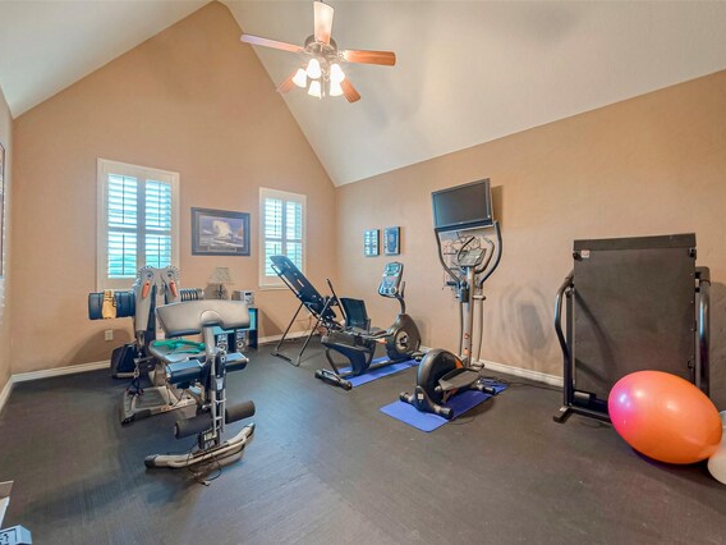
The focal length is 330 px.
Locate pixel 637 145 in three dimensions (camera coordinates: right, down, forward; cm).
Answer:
(279, -129, 324)

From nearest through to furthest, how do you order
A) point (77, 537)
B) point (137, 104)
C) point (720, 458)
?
point (77, 537) < point (720, 458) < point (137, 104)

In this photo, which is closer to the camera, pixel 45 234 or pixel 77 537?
pixel 77 537

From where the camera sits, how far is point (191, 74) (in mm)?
5053

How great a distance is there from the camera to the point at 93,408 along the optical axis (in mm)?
3165

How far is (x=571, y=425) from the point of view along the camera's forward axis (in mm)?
2762

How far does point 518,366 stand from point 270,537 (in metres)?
3.49

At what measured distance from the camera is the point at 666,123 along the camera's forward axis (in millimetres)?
3074

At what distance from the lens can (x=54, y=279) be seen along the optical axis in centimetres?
412

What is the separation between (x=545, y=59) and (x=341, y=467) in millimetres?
4288

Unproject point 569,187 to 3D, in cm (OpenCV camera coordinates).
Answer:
(239, -98, 369)

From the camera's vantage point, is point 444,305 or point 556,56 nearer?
point 556,56

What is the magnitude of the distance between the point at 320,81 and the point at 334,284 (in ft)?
13.2

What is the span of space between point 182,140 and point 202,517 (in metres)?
5.02

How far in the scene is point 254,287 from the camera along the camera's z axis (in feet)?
19.0

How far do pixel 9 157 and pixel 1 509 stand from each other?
13.1 feet

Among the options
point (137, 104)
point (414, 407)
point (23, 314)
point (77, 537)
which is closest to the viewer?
point (77, 537)

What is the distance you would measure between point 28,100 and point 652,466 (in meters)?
6.73

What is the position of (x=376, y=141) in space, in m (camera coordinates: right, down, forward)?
(0.24, -2.22, 5.51)

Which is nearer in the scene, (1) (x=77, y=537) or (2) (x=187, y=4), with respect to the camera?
(1) (x=77, y=537)

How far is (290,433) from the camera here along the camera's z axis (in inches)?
105

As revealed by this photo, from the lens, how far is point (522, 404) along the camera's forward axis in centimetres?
320

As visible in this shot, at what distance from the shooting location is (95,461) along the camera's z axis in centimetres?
230
